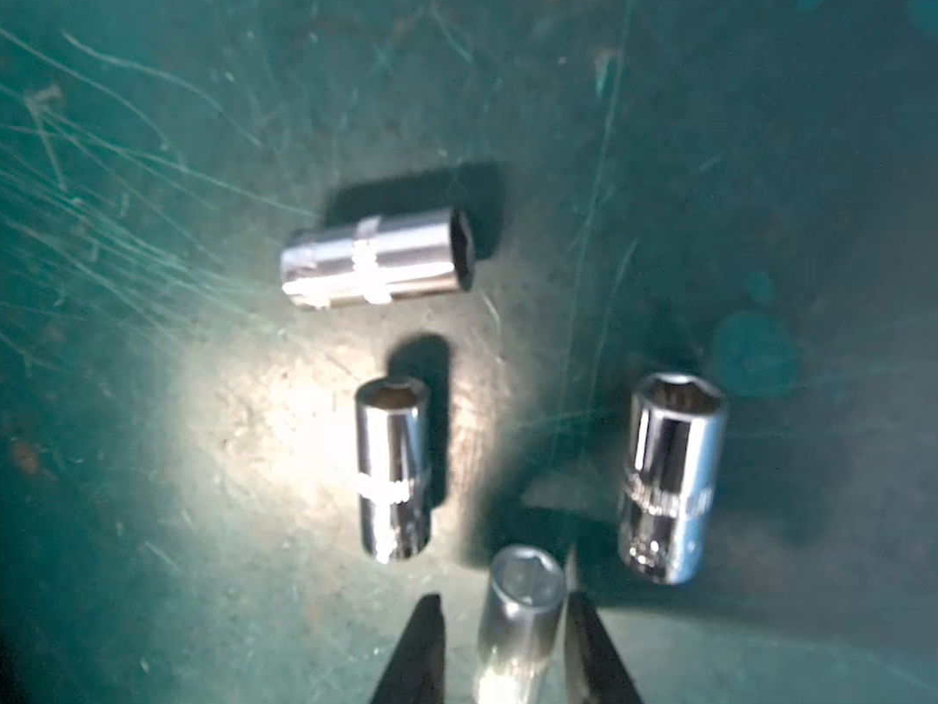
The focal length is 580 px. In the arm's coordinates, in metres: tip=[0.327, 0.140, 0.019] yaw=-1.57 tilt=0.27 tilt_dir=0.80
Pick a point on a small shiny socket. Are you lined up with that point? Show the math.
Small shiny socket: pixel (528, 579)
Where the gripper would land: (490, 651)
Gap right in the image ≈ 0.005 m
Gap up in the image ≈ 0.011 m
Image right, in the arm's axes = (cos(yaw), sin(yaw)) = (cos(-1.57), sin(-1.57)) = (0.001, -1.000)
Image up, in the arm's axes = (-sin(yaw), cos(yaw)) = (1.000, 0.001)
Move = gap right · image right + gap up · image up = 0.005 · (0.001, -1.000) + 0.011 · (1.000, 0.001) = (0.011, -0.005) m
New position = tip + move = (0.327, 0.140) + (0.011, -0.005) = (0.338, 0.135) m
Distance to move = √(0.011² + (-0.005)²) = 0.012 m
Lined up (within 0.02 m)? 0.012 < 0.02, so yes
